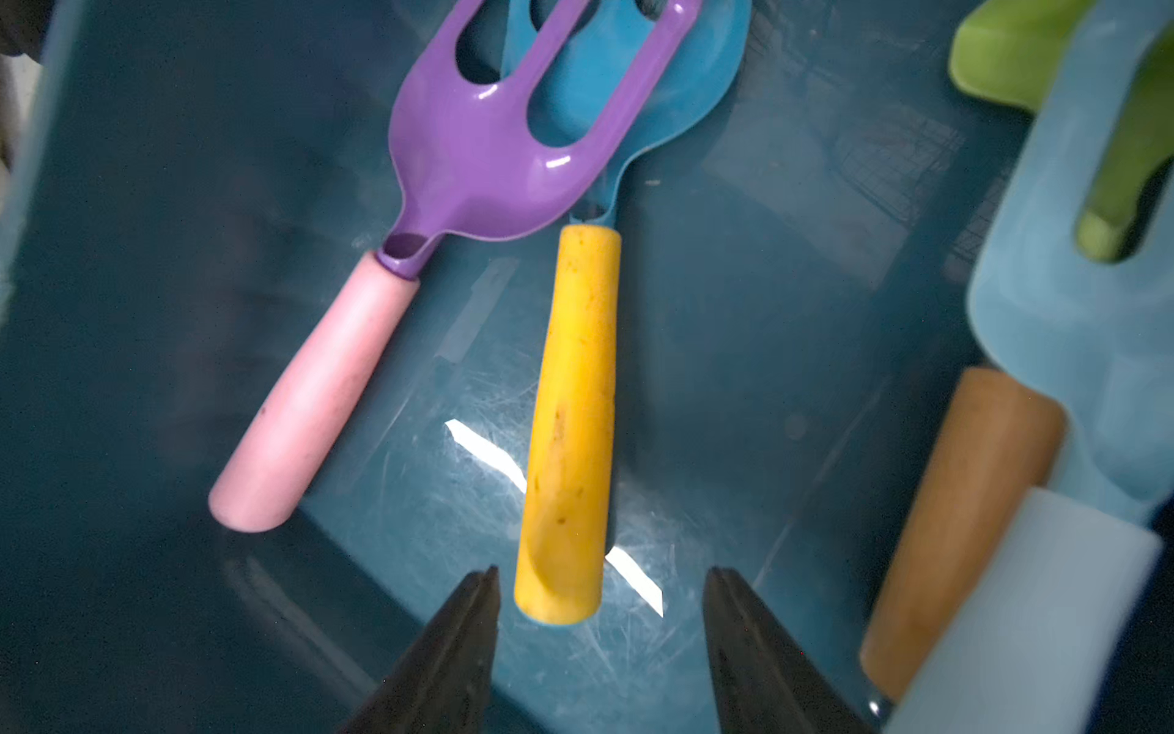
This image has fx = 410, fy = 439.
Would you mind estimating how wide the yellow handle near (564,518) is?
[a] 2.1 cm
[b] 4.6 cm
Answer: a
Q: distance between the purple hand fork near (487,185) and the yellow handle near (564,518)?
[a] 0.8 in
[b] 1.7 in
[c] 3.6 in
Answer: c
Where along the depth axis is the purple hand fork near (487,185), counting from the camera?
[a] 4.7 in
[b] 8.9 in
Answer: a
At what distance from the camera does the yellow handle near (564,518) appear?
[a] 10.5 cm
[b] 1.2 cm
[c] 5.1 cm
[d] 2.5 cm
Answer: a
